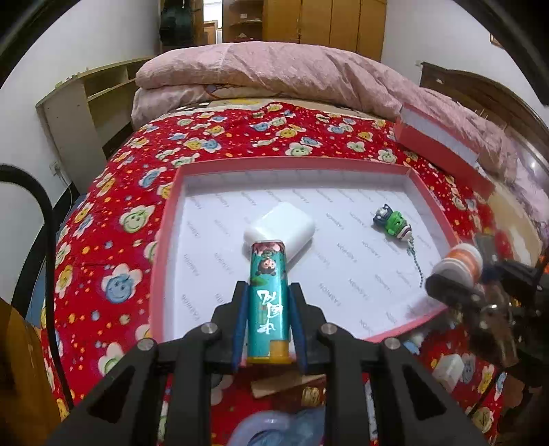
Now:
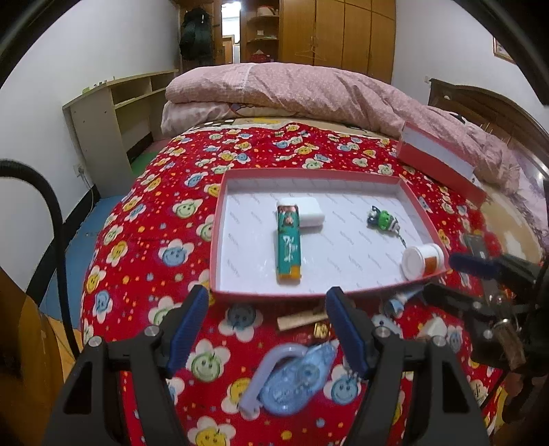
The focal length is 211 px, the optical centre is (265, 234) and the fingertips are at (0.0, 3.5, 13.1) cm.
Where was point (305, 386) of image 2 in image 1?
out of view
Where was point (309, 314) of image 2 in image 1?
[293, 377]
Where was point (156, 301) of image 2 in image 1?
[104, 348]
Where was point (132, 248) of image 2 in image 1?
[77, 276]
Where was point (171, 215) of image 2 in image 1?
[118, 230]
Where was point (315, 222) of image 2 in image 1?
[303, 240]
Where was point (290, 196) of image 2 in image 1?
[270, 194]
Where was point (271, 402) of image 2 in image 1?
out of view
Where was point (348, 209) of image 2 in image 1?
[347, 209]
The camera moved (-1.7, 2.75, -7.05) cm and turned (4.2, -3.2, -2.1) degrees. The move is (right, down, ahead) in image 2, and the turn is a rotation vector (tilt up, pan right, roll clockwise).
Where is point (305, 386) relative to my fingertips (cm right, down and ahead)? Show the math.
Same point in image 1: out of view, so can't triangulate
Depth by eye ≈ 13.6 cm
Right of the camera ≈ 3.2 cm
Down from the camera ≈ 12.4 cm
From the fingertips = (right, down, depth) - fingertips = (3.2, 12.4, 13.6) - (0.0, 3.5, 13.1) = (3.2, 8.9, 0.5) cm
If I closed now, would that point be between the fingertips? no
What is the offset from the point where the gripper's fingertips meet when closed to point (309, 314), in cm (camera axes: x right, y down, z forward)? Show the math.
Same point in image 1: (293, 377)
Lens distortion: too large to triangulate
Depth by eye ≈ 17.5 cm
Right of the camera ≈ 3.9 cm
Down from the camera ≈ 7.1 cm
From the fingertips = (right, down, depth) - fingertips = (3.9, 7.1, 17.5) - (0.0, 3.5, 13.1) = (3.9, 3.6, 4.4) cm
If I closed now, would that point be between the fingertips? no
